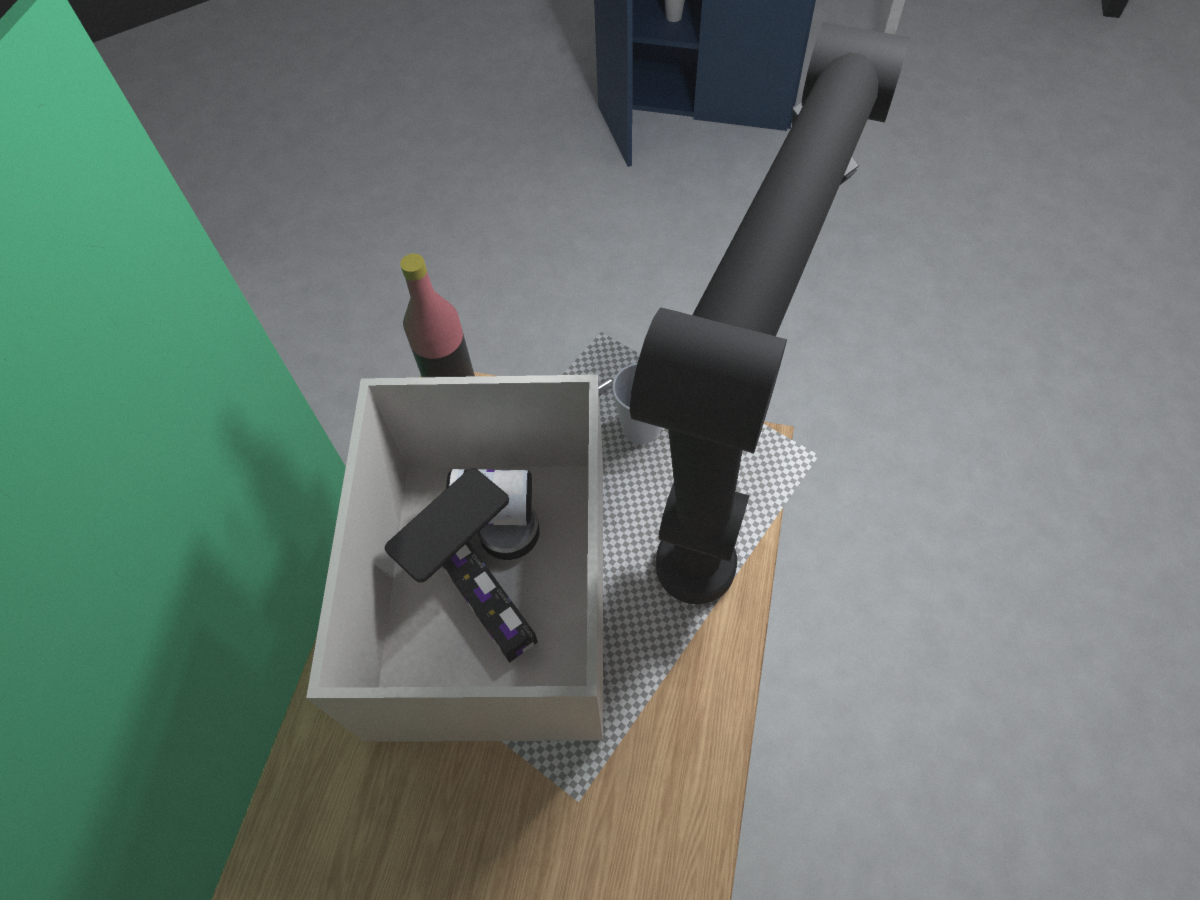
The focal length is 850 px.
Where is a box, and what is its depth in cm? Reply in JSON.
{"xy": [490, 603], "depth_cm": 111.3}
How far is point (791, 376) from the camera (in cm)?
216.3
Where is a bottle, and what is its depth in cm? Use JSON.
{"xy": [433, 326], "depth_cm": 113.6}
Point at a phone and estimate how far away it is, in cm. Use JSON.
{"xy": [446, 525], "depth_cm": 107.6}
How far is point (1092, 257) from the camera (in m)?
2.328
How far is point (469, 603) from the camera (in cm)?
112.7
